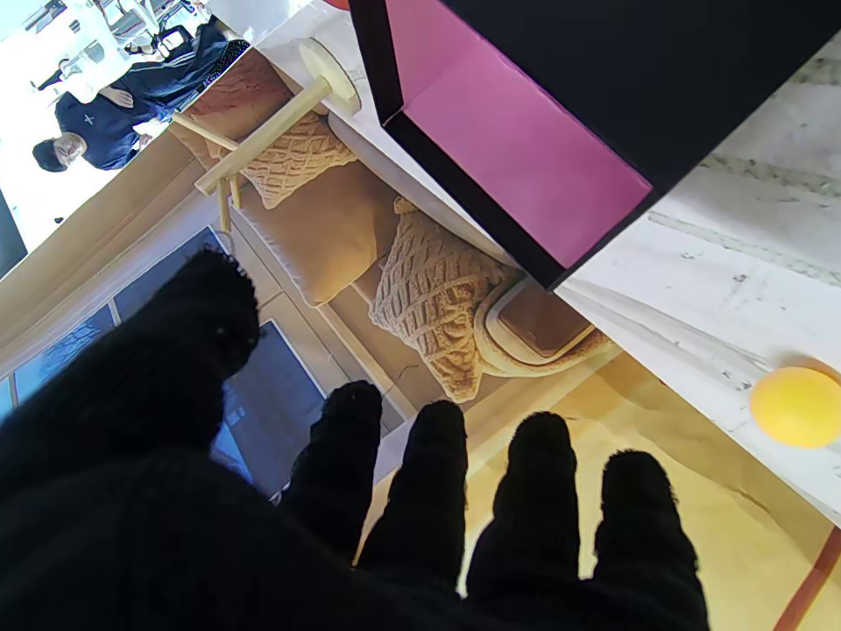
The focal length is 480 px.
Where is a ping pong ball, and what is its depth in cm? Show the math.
Location: (799, 407)
Edge pixels: (800, 367), (800, 447)
Span in pixels = 447 - 367 = 80 px
True span: about 4.1 cm
Distance = focal length * true span / span in pixels = 480 * 4.1 / 80 = 24.6 cm
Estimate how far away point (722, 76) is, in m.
0.115
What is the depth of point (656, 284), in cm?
30.6
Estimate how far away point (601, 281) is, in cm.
36.6
